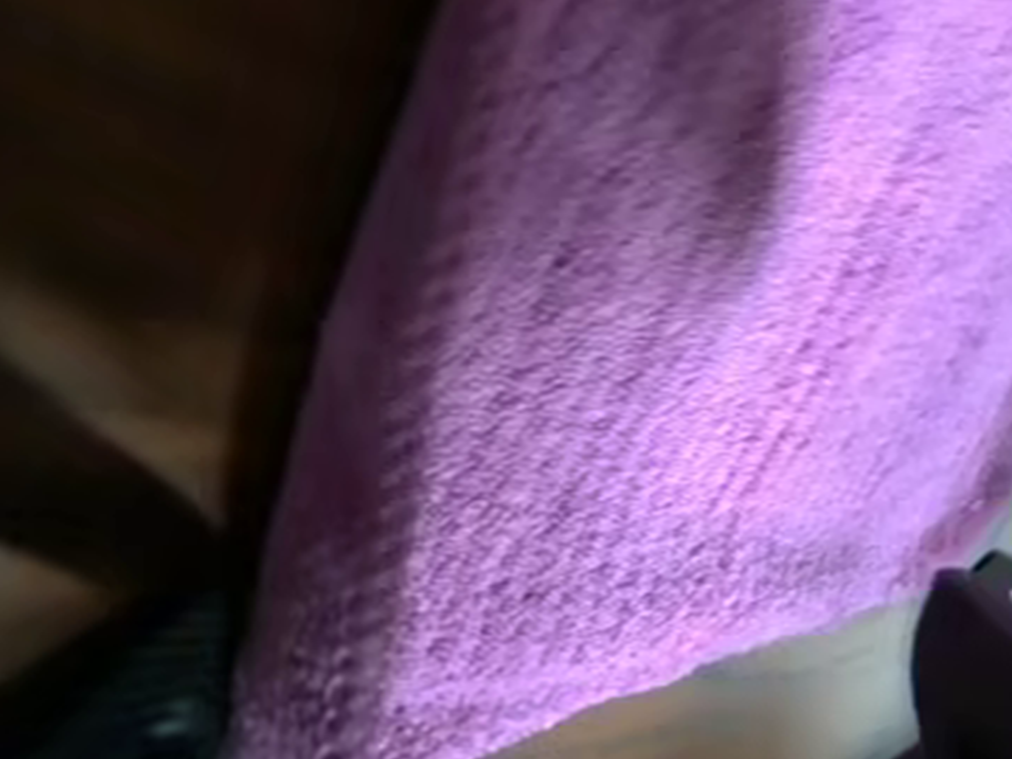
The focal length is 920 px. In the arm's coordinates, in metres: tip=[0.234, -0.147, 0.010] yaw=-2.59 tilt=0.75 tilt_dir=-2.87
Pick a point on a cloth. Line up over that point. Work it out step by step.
Cloth: pixel (875, 32)
Spot straight below the gripper: (447, 498)
Error right in the image: about 0.074 m
Error up in the image: about 0.038 m
Image right, in the arm's axes = (cos(yaw), sin(yaw)) = (cos(-2.59), sin(-2.59)) = (-0.852, -0.524)
Image up, in the arm's axes = (-sin(yaw), cos(yaw)) = (0.524, -0.852)
Move = error right * image right + error up * image up = 0.074 * (-0.852, -0.524) + 0.038 * (0.524, -0.852) = (-0.043, -0.071) m
Target = tip + move = (0.234, -0.147) + (-0.043, -0.071) = (0.191, -0.218) m
Distance to move = sqrt((-0.043)^2 + (-0.071)^2) = 0.083 m
Lined up to begin with (within 0.02 m)? 0.083 >= 0.02, so no
